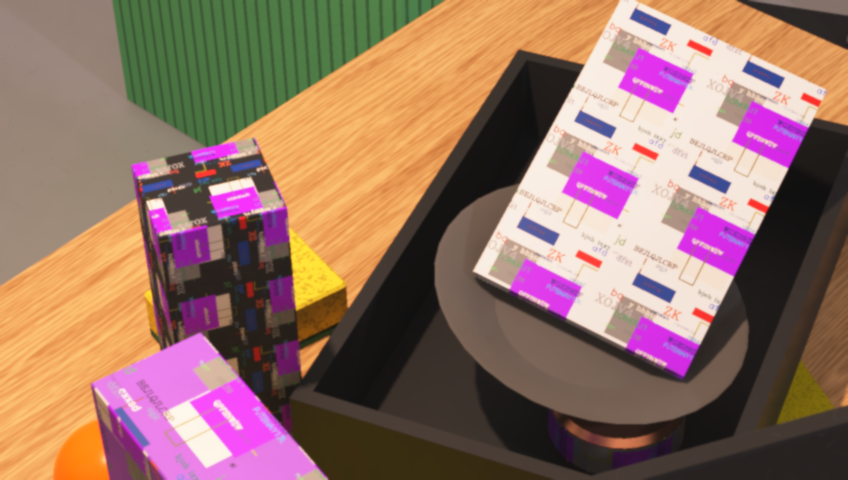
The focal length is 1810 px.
Of the two, pixel column 125, row 8 and the book at column 650, row 186, which is closest to the camera? Tell me briefly.
Looks like the book at column 650, row 186.
Would the box at column 223, row 263 be farther from the viewpoint than pixel column 797, row 174?
No
is pixel column 702, row 257 behind pixel column 385, row 48 depth-wise
No
Please estimate how far the book at column 650, row 186 lies from the box at column 223, row 263. Roughly is fine. Tell me briefly.
Best guess: 0.3 meters.
Give the depth of pixel column 296, row 245 relative to the camera. Roughly is fine. Tell me briefly.
Estimated at 1.2 meters.
